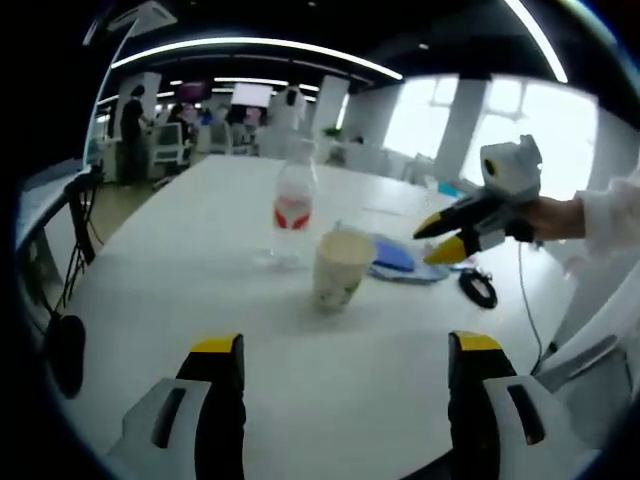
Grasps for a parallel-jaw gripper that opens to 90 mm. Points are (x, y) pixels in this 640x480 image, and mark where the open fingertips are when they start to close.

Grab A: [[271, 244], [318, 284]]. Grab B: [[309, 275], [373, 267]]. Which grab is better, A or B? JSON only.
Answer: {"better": "B", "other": "finger_hits_object"}

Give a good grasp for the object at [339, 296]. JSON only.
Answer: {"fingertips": [[307, 256], [377, 277]]}

